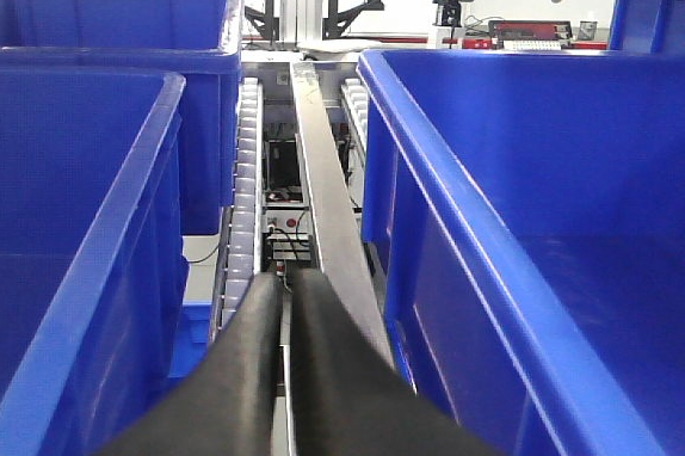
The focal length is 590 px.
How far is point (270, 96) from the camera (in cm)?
96.8
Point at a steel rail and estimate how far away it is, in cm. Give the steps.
Position in the image: (327, 202)
Opposite edges: (313, 222), (353, 212)
Apparent span = sqrt((353 - 313)^2 + (222 - 212)^2) = 41 px
Actual span ≈ 3.9 cm
Distance from the camera = focal length * actual span / apparent span = 590 * 3.9 / 41 = 56.1 cm
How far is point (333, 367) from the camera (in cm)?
8.4
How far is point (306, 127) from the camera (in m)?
0.728
